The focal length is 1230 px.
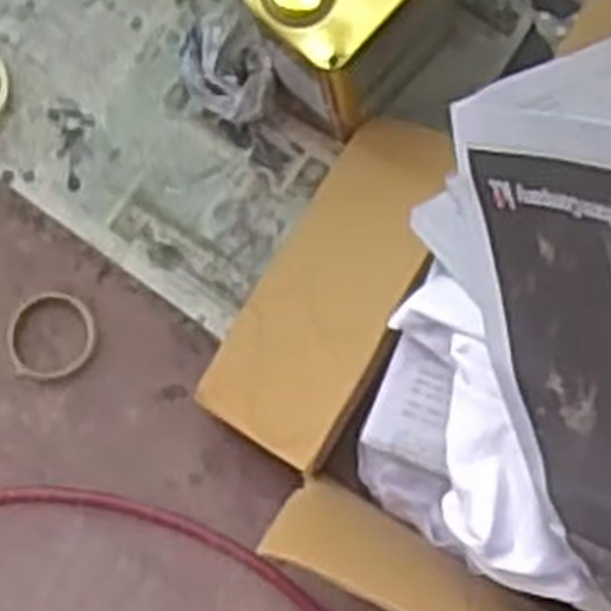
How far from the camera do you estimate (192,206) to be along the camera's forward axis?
4.013 ft

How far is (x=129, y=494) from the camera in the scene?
120.3 cm

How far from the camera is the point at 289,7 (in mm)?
971

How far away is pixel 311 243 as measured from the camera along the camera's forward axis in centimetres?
109.2

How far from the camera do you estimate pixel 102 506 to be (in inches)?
47.04

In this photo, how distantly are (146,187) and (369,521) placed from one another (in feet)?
1.389

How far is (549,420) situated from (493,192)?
14.2 centimetres

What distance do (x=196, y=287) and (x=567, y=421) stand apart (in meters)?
0.569

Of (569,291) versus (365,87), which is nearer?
(569,291)

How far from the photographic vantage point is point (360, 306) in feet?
3.361

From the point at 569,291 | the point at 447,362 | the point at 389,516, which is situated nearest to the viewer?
the point at 569,291

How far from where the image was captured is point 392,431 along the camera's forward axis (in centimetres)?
93.6

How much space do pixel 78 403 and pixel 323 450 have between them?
30.1 centimetres

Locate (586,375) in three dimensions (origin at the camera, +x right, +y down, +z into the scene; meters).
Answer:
(0.155, 0.039, 0.678)

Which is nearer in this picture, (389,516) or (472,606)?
(472,606)

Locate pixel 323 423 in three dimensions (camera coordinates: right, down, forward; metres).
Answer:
(0.015, 0.098, 1.030)

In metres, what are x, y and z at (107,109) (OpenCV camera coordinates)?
(-0.200, -0.199, 1.246)

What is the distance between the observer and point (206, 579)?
3.878 feet

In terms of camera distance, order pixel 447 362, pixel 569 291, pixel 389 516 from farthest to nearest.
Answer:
pixel 389 516
pixel 447 362
pixel 569 291

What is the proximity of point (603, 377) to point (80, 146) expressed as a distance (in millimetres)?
727

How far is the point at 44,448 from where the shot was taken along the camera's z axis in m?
1.219

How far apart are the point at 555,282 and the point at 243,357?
0.469 m

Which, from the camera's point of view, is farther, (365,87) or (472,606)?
(365,87)
